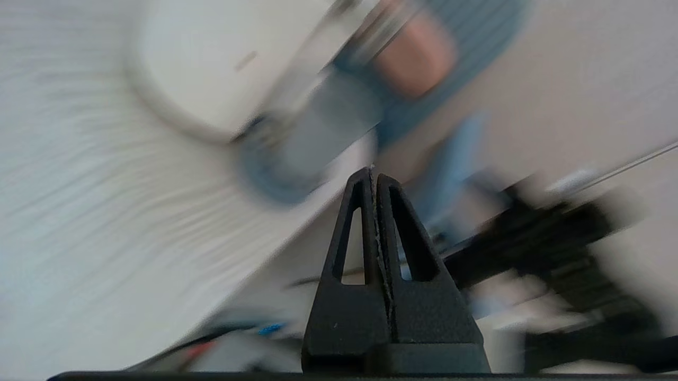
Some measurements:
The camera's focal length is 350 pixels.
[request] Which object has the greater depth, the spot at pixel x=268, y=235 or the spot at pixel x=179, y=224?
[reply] the spot at pixel x=268, y=235
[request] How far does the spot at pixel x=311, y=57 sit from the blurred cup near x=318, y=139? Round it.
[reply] 9 cm
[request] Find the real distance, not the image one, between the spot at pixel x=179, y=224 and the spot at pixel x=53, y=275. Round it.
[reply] 11 cm
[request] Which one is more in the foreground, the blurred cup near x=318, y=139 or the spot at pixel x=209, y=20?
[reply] the spot at pixel x=209, y=20
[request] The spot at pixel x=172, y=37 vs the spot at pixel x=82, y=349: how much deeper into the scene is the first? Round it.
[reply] 10 cm
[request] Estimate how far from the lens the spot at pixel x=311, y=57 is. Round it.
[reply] 39 cm
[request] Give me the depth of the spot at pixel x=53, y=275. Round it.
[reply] 29 cm
